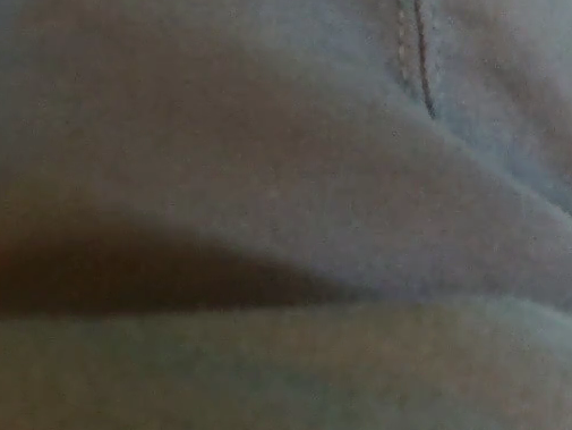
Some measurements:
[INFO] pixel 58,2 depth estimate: 14.3 cm
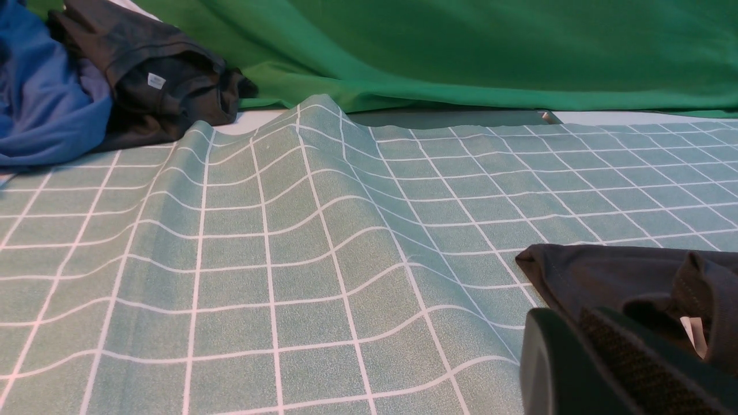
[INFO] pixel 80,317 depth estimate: 31.1 cm
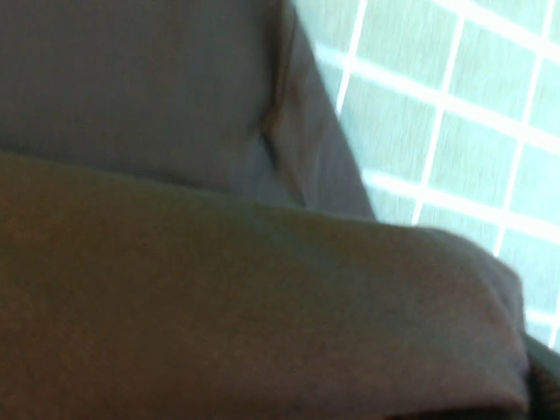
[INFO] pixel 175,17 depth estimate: 18.1 cm
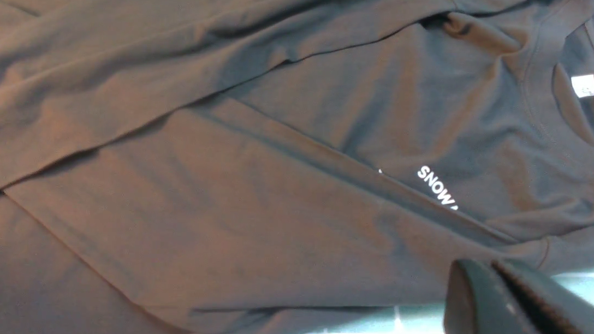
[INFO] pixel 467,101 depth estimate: 38.8 cm
